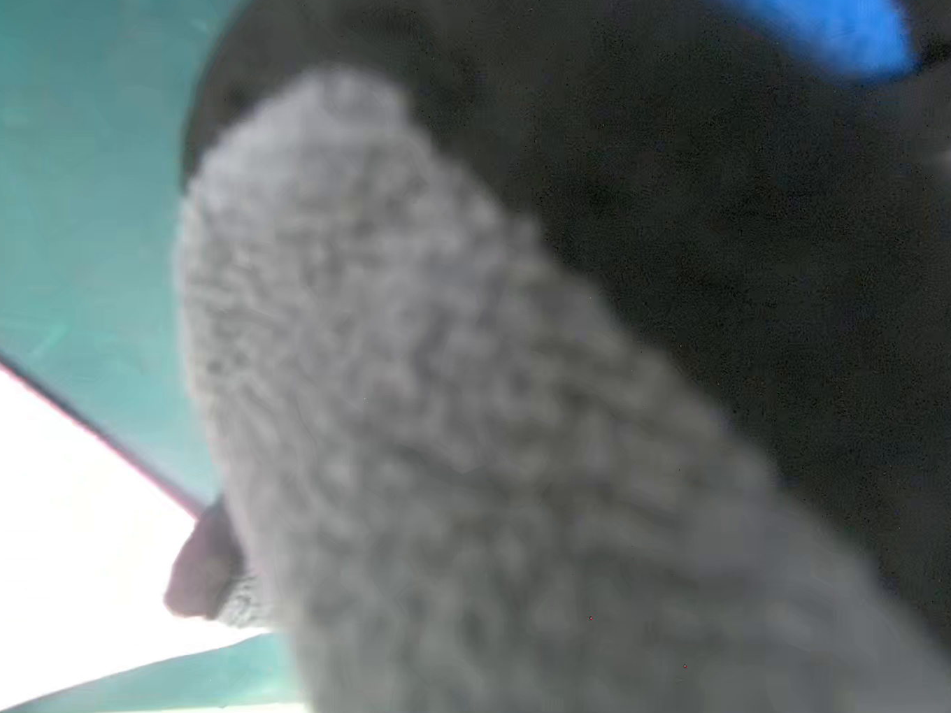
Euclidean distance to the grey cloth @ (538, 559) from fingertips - 6.0 centimeters
